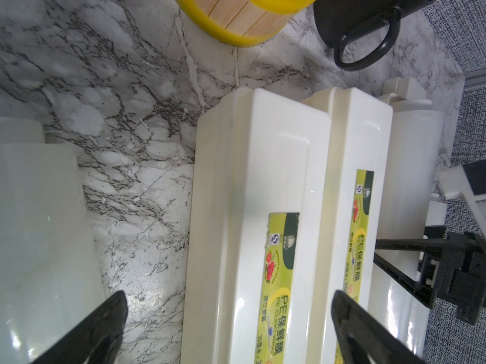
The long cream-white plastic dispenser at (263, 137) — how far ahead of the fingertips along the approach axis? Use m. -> 0.057 m
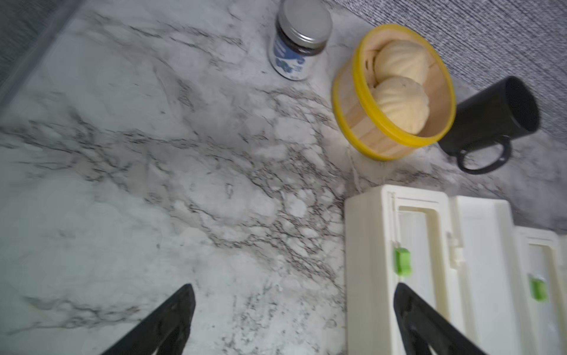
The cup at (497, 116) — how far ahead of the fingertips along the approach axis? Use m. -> 0.210 m
